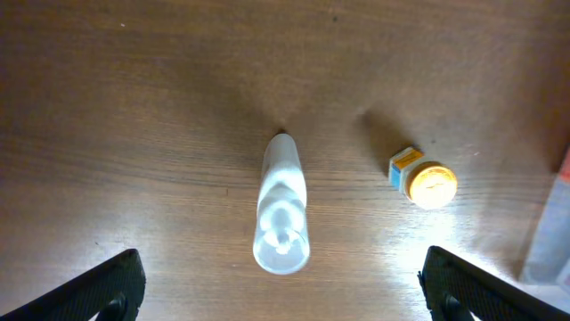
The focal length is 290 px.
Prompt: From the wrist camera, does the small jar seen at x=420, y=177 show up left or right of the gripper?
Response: Should be right.

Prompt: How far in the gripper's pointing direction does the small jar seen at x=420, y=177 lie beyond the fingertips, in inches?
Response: Approx. 5.4 inches.

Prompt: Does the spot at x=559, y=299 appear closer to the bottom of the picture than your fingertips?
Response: Yes.

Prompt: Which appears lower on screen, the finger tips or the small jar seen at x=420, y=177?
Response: In the picture, the finger tips appear lower than the small jar seen at x=420, y=177.

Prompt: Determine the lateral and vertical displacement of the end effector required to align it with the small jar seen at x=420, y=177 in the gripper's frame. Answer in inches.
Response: It's 4.4 inches to the right and 1.8 inches down in the gripper's frame.

